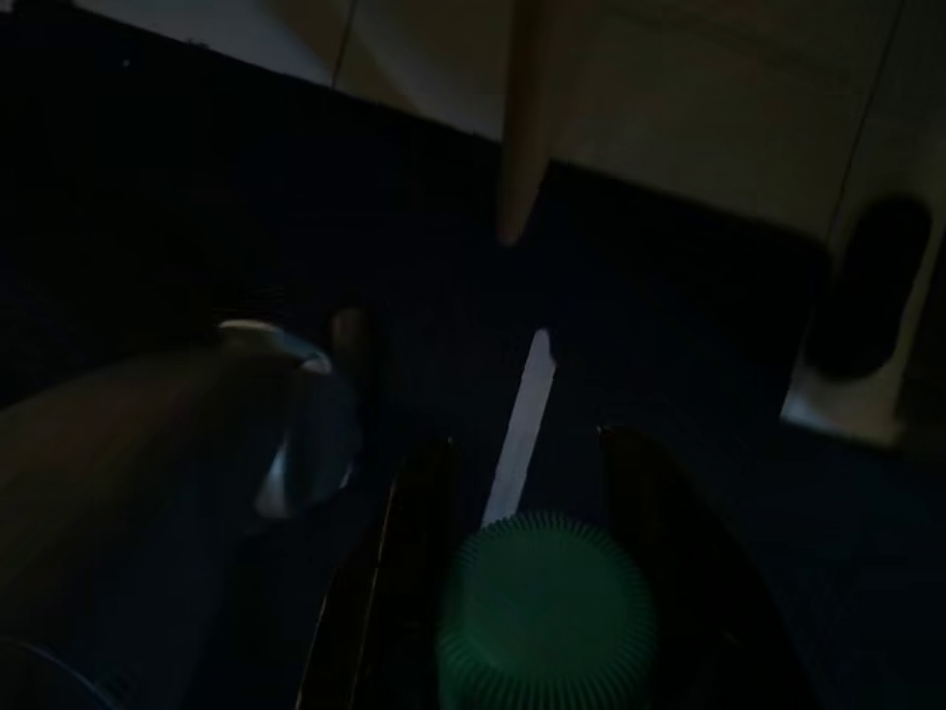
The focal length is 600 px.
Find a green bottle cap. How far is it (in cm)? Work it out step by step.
Position in the image: (549, 605)
Edge pixels: (442, 610), (655, 610)
Apparent size = 655 - 442 = 213 px
True size ≈ 2.5 cm
Distance = focal length * true size / apparent size = 600 * 2.5 / 213 = 7.0 cm
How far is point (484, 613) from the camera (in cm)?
6.7
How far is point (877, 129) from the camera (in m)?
0.608
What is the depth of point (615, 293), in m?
0.625
